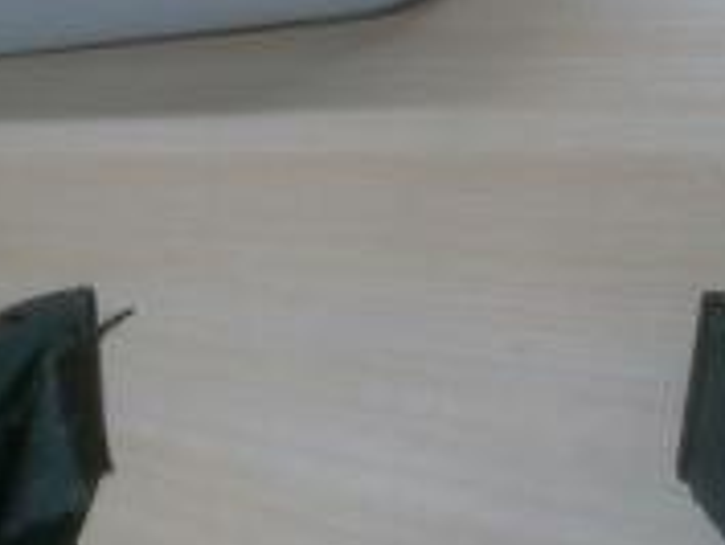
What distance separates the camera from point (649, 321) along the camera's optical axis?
0.17 metres

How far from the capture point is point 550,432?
0.17 meters

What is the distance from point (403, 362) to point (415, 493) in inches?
1.14

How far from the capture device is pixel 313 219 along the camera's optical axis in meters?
0.22

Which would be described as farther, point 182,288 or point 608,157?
point 182,288

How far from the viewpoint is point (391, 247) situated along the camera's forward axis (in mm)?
206

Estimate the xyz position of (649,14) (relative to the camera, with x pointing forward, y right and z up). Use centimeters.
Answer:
(21.4, 6.7, 6.1)

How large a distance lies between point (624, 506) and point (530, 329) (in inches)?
1.58

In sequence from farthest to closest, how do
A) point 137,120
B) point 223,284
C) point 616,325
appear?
point 137,120 > point 223,284 > point 616,325

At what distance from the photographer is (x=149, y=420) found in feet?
0.68

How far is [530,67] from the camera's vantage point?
219 millimetres

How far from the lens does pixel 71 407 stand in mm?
86

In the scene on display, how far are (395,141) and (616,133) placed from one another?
0.05 m

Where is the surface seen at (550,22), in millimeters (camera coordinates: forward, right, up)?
(225, 46, 62)

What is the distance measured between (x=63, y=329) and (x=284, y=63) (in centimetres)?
18.2

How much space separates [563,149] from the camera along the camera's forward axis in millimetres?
202

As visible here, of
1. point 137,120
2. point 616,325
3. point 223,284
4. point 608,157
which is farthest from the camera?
point 137,120

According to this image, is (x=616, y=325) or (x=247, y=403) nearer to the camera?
(x=616, y=325)

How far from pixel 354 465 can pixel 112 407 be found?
68mm

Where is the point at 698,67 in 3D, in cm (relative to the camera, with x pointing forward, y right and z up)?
(20.0, 7.3, 4.5)

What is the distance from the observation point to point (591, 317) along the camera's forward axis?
0.18 meters

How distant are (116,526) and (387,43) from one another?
0.14 m

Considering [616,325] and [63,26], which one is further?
[63,26]
